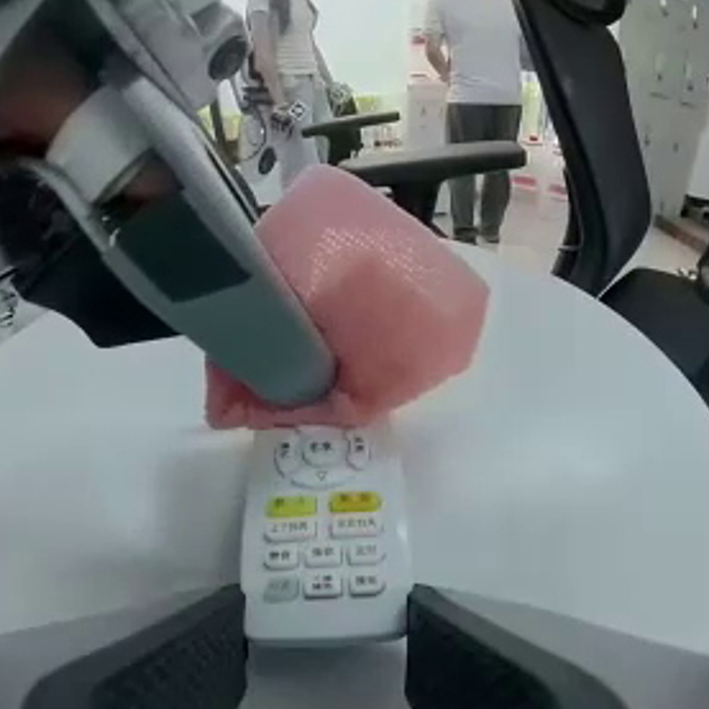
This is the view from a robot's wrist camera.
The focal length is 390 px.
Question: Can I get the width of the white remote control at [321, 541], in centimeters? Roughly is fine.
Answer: 5 centimeters.

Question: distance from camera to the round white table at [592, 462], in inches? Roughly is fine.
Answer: 6 inches.

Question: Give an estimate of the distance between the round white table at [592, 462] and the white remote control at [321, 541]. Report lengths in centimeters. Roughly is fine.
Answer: 13 centimeters.

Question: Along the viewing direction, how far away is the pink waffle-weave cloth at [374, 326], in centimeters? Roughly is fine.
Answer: 11 centimeters.

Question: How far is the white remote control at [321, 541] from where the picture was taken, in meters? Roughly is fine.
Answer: 0.10 meters.

